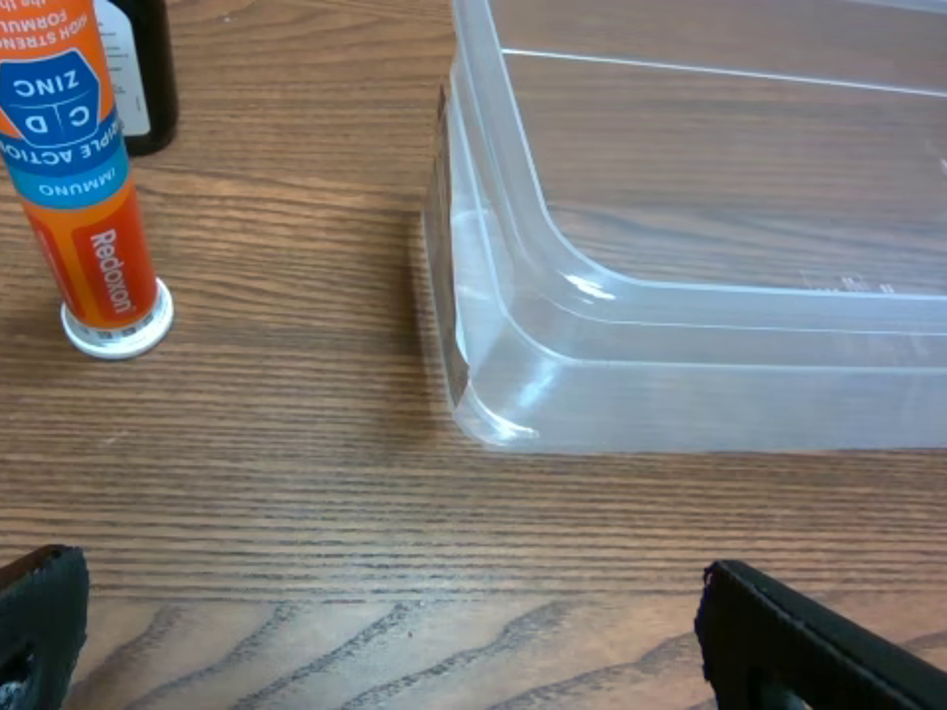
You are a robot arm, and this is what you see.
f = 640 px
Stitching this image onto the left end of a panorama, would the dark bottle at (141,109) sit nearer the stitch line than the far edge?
No.

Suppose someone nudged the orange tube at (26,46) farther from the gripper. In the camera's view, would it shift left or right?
Left.

